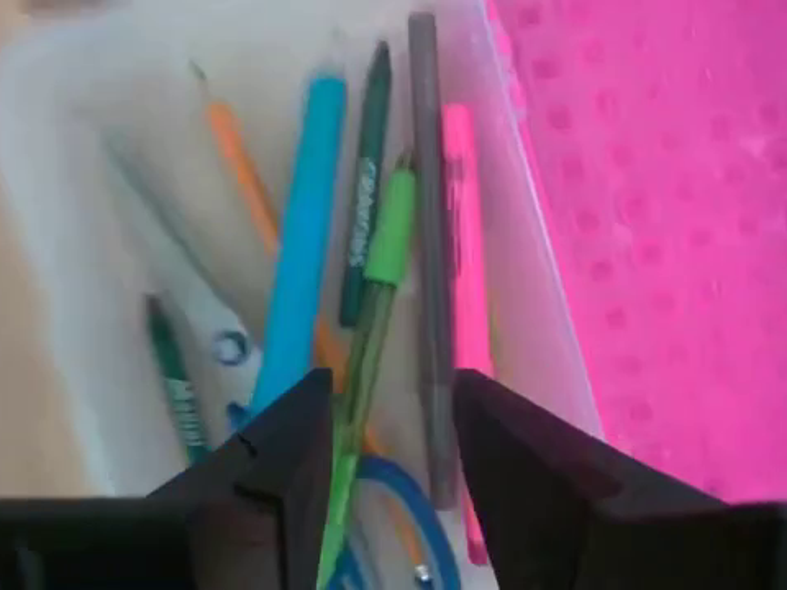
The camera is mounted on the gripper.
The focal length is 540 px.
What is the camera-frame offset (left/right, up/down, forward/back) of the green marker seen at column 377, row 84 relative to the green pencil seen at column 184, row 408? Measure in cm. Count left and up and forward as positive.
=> [-6.0, 9.9, -0.8]
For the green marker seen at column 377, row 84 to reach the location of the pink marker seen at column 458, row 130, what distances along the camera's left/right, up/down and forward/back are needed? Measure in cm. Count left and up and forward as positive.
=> [-2.2, -1.7, -1.1]
